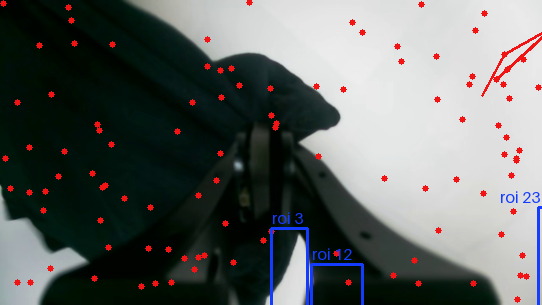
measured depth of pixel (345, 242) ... 6 cm
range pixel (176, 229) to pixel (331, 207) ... 4 cm
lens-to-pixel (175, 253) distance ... 5 cm
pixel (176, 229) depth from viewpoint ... 6 cm
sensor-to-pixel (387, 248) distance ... 5 cm
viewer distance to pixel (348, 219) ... 6 cm
